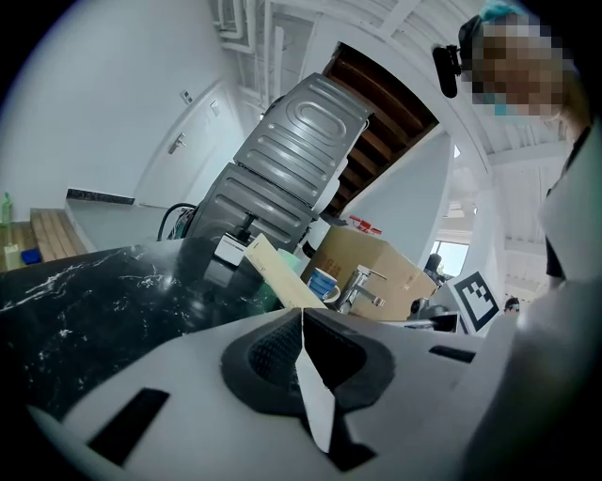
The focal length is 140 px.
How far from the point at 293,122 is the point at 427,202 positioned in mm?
1170

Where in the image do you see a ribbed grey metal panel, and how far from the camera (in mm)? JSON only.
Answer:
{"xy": [292, 150], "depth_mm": 631}

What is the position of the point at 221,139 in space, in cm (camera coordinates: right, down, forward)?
(-146.7, -185.8, 208.6)

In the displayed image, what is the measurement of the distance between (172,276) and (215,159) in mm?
3078

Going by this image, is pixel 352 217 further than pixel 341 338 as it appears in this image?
Yes

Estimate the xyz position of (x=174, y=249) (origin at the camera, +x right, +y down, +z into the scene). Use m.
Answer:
(-0.238, 0.018, 0.214)

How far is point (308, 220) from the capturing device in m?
0.690

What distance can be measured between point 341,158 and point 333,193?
0.201 m

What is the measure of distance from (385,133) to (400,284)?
1666mm

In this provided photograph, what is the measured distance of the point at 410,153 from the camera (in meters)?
1.327

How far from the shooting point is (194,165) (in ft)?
6.074

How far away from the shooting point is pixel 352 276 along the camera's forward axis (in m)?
0.448

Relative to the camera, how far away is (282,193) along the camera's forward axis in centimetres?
64.9

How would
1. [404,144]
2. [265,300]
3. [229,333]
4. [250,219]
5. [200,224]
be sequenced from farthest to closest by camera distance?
[404,144] > [200,224] > [250,219] > [265,300] > [229,333]

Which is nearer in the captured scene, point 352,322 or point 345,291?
point 352,322

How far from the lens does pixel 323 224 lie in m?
1.398

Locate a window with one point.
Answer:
(453, 258)

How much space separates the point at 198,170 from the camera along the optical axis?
2.023 metres

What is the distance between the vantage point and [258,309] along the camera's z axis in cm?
22.2
